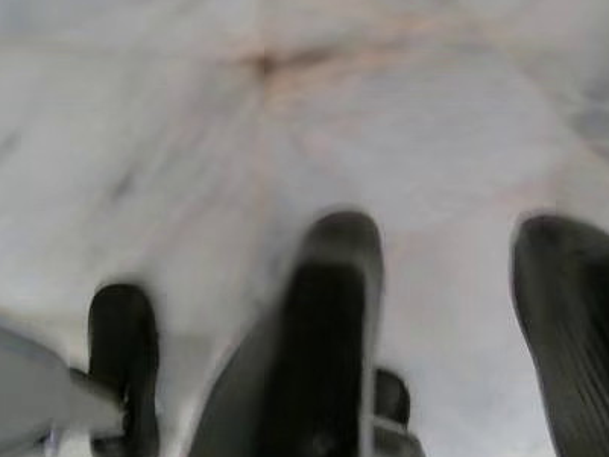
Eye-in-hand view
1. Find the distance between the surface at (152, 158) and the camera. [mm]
about 734 mm
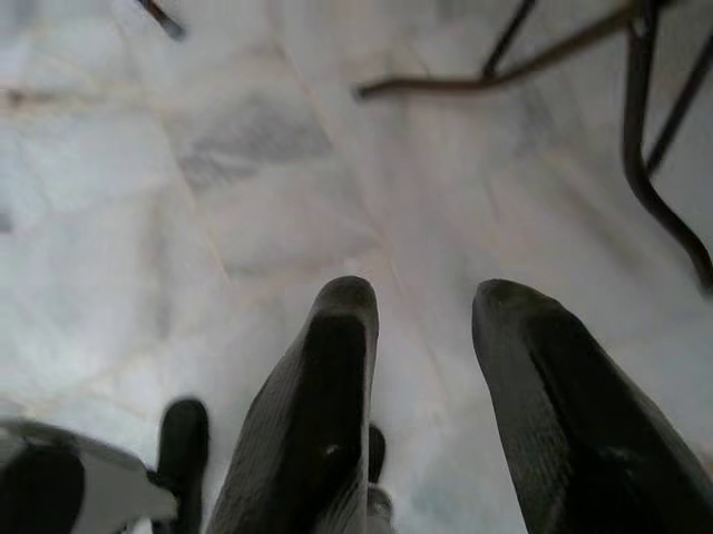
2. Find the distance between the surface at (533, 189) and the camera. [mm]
about 790 mm
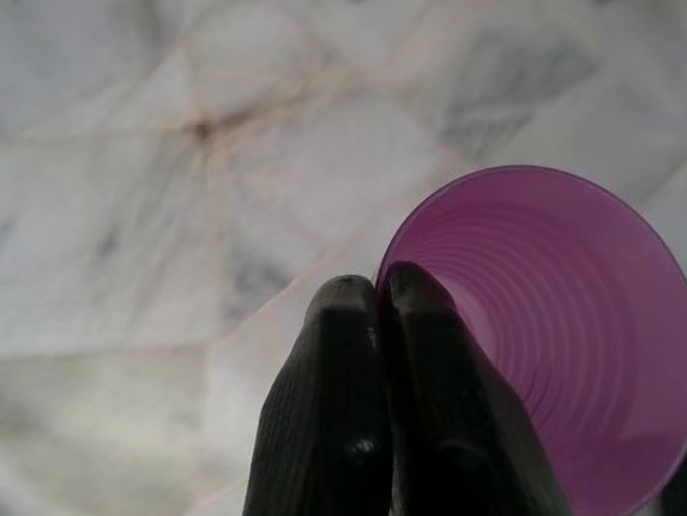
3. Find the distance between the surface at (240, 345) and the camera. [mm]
about 708 mm
